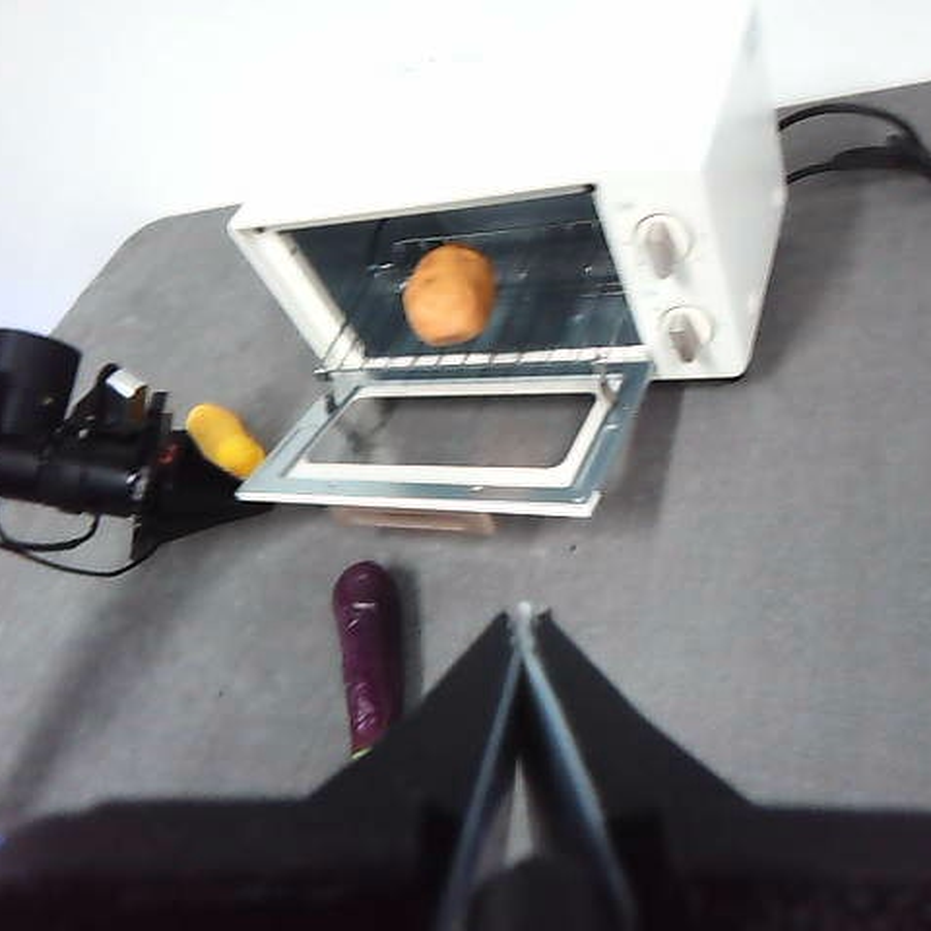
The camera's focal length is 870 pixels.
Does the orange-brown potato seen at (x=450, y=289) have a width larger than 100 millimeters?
No.
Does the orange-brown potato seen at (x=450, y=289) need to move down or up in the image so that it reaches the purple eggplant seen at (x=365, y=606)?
down
